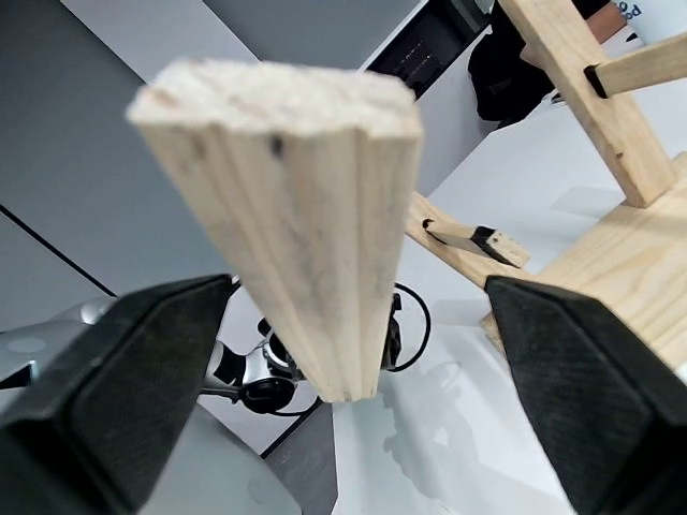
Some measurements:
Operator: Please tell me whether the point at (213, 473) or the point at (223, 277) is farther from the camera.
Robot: The point at (213, 473).
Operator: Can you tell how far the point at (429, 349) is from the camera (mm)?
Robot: Roughly 404 millimetres.
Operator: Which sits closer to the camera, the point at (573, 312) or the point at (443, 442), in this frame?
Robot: The point at (573, 312).
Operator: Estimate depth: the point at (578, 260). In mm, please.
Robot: Roughly 294 millimetres.
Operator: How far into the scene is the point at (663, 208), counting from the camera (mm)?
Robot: Roughly 260 millimetres.
